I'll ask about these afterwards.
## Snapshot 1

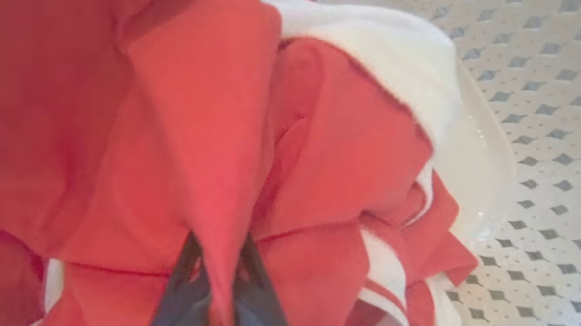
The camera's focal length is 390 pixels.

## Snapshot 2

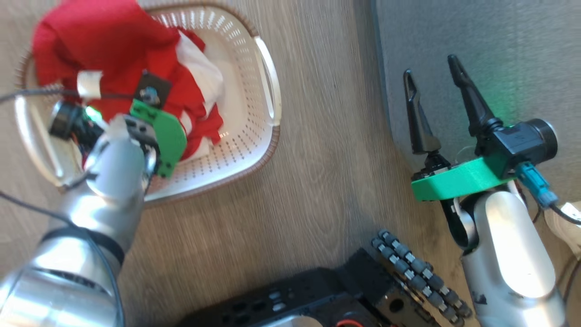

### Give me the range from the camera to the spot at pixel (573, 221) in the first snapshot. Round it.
0.16 metres.

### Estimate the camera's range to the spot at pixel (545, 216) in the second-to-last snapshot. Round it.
0.18 metres.

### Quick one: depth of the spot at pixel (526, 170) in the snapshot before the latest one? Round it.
0.18 metres.

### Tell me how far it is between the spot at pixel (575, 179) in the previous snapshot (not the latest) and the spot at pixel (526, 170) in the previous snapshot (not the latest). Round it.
0.02 metres.

